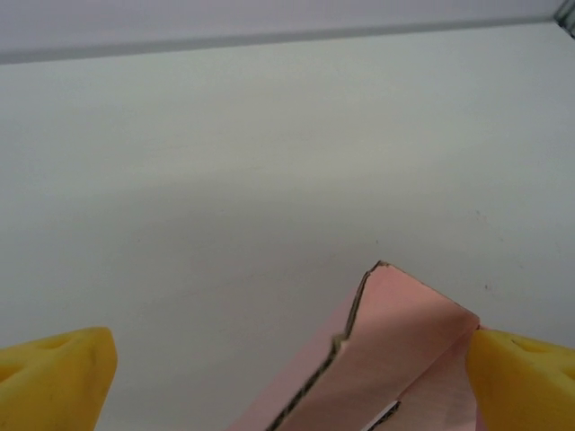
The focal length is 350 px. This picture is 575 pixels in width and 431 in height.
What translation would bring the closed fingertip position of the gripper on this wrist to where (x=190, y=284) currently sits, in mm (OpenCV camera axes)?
(-70, 15, 162)

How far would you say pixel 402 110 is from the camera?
0.385 metres

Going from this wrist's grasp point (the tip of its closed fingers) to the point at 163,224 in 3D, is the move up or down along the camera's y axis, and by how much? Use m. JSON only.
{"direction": "up", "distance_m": 0.027}

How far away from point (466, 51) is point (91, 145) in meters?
0.468

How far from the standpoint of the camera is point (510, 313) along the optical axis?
0.278 m

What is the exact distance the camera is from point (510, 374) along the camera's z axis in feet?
0.241

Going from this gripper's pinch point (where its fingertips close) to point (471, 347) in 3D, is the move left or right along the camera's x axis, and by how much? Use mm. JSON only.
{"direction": "right", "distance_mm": 46}

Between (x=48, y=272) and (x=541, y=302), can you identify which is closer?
(x=48, y=272)

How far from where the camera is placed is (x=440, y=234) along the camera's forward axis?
1.009 feet

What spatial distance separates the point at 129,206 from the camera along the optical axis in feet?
0.919

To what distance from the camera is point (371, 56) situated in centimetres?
42.8

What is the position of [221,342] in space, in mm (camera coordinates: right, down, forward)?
(-43, 86, 238)

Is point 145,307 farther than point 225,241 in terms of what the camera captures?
No

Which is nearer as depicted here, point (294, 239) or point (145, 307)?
point (145, 307)

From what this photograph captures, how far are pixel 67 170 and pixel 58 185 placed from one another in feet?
0.052

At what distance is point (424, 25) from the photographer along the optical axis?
490 mm

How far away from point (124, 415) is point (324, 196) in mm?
216

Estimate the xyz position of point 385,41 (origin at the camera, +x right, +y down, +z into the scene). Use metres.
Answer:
(0.130, -0.223, 0.448)

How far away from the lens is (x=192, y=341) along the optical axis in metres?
0.235

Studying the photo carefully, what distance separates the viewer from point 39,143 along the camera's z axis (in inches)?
11.76

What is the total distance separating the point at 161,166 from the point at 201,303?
128mm

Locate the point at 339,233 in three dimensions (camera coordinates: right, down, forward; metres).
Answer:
(0.046, 0.015, 0.294)

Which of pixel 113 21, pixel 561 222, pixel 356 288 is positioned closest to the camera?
pixel 356 288

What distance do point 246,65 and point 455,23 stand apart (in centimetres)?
33.4

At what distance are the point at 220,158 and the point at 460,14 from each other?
43.7 cm

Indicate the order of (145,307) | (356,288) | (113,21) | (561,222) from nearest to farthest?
(145,307) → (356,288) → (561,222) → (113,21)

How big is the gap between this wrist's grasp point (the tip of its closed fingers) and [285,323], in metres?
0.162
